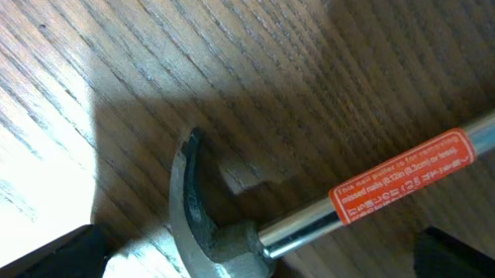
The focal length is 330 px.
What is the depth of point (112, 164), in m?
0.091
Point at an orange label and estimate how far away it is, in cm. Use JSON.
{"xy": [443, 155], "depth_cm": 7.8}
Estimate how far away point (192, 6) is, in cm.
7.9
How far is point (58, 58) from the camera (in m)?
0.082
